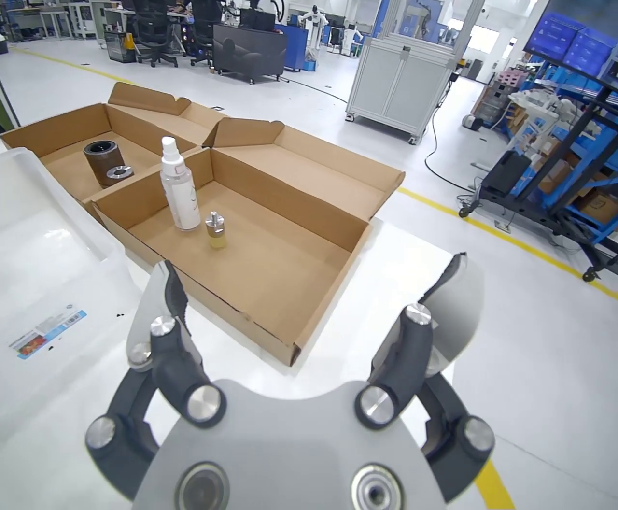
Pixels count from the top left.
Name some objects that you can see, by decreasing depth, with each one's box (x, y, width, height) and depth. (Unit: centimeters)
1. blue cabinet: [275, 24, 33, 47], 366.9 cm
2. black office chair: [190, 0, 33, 66], 314.6 cm
3. black office chair: [133, 0, 45, 68], 299.4 cm
4. brown cardboard box: [541, 137, 20, 20], 154.4 cm
5. brown cardboard box: [0, 83, 225, 134], 46.3 cm
6. brown cardboard box: [95, 119, 309, 247], 39.2 cm
7. dark metal cylinder: [84, 140, 41, 48], 35.4 cm
8. white spray bottle: [160, 137, 41, 94], 29.7 cm

